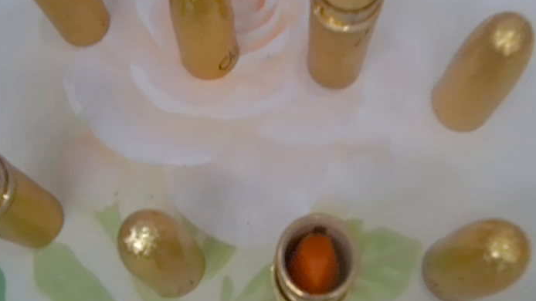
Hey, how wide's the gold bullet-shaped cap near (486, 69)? approx. 0.7 inches
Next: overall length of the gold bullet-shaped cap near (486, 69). approx. 1.5 inches
